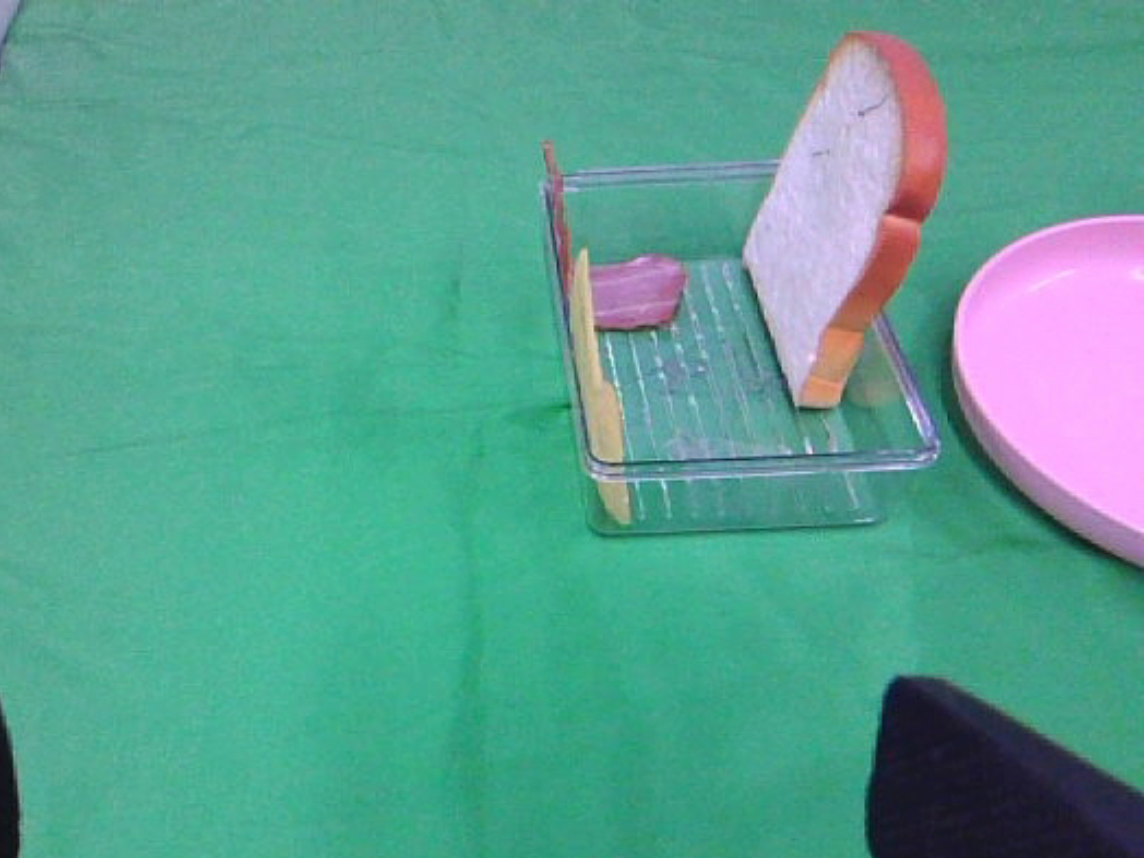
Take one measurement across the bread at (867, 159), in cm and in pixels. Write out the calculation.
Real size ≈ 13.6 cm
Edges: (779, 362), (916, 50)
Size in pixels = √((916 - 779)² + (362 - 50)²) = 341 px
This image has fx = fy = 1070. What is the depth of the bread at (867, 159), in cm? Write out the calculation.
Depth = focal length × real size / size in pixels = 1070 × 13.6 / 341 = 42.7 cm
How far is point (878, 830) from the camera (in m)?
0.121
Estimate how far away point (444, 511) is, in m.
0.450
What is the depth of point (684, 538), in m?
0.437
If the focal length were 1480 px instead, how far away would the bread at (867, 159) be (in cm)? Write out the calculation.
Depth = focal length × real size / size in pixels = 1480 × 13.6 / 341 = 59.0 cm
